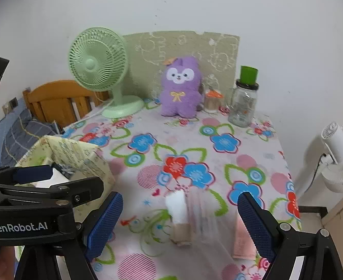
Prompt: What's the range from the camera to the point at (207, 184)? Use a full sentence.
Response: In this image, the depth of the point at (207, 184) is roughly 29.8 centimeters.

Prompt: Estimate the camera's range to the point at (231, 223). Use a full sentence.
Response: The distance between the camera and the point at (231, 223) comes out to 22.7 centimeters.

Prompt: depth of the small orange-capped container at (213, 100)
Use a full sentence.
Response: Relative to the camera, the small orange-capped container at (213, 100) sits at a depth of 50.9 centimeters.

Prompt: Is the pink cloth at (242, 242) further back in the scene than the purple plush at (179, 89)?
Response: No

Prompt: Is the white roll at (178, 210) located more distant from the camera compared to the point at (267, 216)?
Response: Yes

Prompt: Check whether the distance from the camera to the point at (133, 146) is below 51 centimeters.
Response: Yes

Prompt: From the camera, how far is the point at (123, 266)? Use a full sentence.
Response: The depth of the point at (123, 266) is 17.3 centimeters.

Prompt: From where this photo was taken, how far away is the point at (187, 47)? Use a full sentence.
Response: Looking through the camera, the point at (187, 47) is about 50.1 centimeters away.

